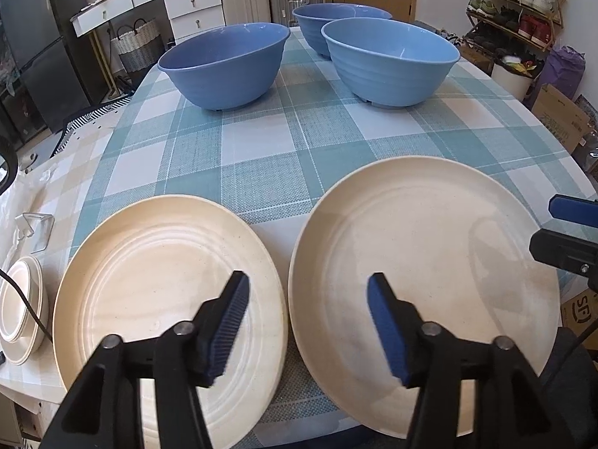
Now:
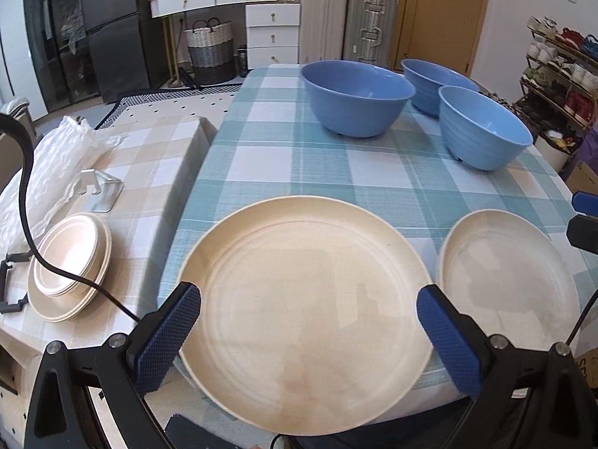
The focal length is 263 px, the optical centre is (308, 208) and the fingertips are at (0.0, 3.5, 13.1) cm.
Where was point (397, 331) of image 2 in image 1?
[242, 345]
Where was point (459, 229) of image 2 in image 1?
[338, 194]
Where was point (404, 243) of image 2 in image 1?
[246, 231]
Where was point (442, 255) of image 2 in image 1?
[302, 234]
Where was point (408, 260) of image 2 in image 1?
[251, 251]
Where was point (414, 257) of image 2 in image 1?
[258, 246]
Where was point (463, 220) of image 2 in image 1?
[343, 181]
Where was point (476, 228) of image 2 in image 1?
[373, 186]
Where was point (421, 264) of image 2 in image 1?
[265, 253]
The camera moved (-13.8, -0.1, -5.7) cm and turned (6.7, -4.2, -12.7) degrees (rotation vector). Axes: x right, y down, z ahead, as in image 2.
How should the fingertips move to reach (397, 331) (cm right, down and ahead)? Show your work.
Same point in image 1: (242, 345)
Lens distortion: too large to triangulate
Estimated depth ~ 21.3 cm
Right of the camera ~ 8.2 cm
Down from the camera ~ 11.3 cm
From the fingertips = (right, down, depth) - fingertips = (8.2, 11.3, 21.3) - (0.0, 3.5, 13.1) = (8.2, 7.8, 8.2) cm
If I closed now, would that point be between the fingertips? no
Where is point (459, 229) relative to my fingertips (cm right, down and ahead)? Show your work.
Same point in image 1: (338, 194)
Lens distortion: too large to triangulate
Estimated depth ~ 26.3 cm
Right of the camera ~ 17.2 cm
Down from the camera ~ 2.4 cm
From the fingertips = (right, down, depth) - fingertips = (17.2, 2.4, 26.3) - (0.0, 3.5, 13.1) = (17.2, -1.1, 13.2) cm
If I closed now, would that point be between the fingertips? no
